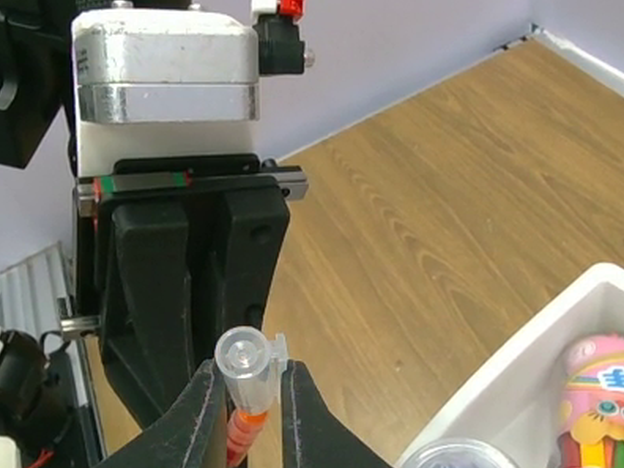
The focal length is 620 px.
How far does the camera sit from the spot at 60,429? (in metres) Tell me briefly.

It's roughly 0.615 meters from the lens.

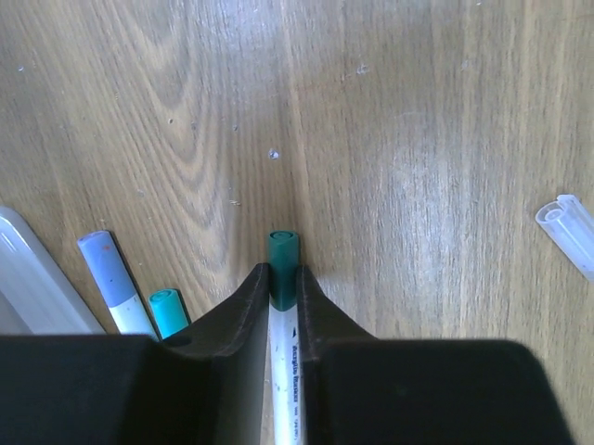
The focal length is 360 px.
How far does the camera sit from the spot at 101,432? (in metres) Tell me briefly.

It's roughly 0.030 meters from the lens.

